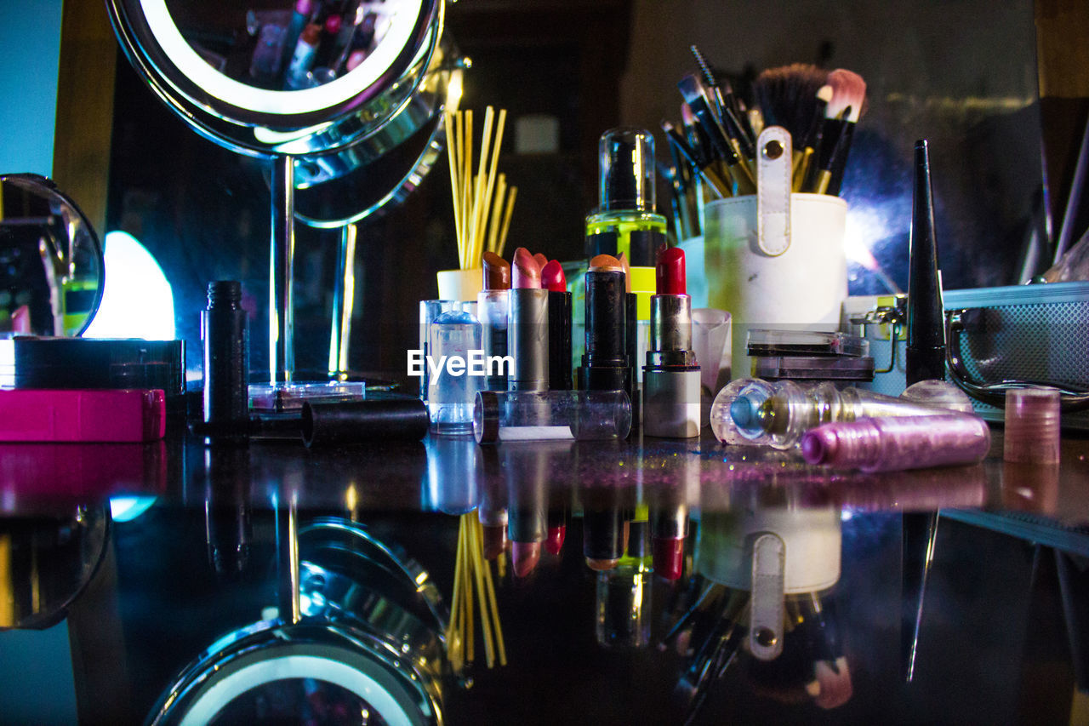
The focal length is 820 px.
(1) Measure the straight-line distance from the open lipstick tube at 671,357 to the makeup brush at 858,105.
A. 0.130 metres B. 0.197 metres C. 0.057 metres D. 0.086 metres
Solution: B. 0.197 metres
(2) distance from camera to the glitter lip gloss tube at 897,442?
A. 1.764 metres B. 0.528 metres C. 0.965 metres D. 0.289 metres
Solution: D. 0.289 metres
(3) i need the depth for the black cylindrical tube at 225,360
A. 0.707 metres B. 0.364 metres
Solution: B. 0.364 metres
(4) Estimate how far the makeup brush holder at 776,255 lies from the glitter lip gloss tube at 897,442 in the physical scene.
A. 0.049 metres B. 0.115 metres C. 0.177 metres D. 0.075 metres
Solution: C. 0.177 metres
